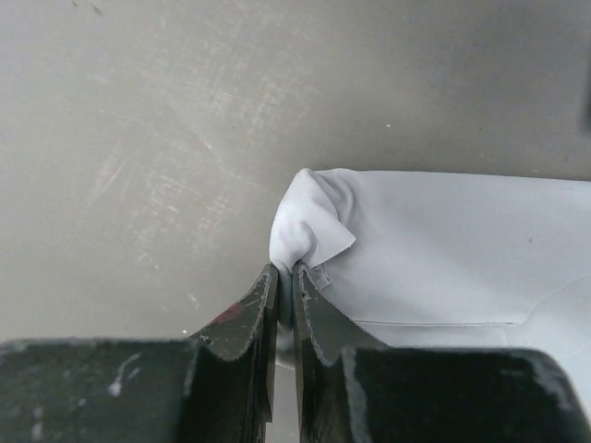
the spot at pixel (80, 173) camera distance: 15.0 cm
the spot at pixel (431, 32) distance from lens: 13.1 cm
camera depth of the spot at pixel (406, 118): 13.9 cm
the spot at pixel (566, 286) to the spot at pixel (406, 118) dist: 9.7 cm
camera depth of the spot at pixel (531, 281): 14.9 cm
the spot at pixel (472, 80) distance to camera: 13.4 cm
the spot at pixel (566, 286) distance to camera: 14.9 cm
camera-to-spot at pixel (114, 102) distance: 14.3 cm
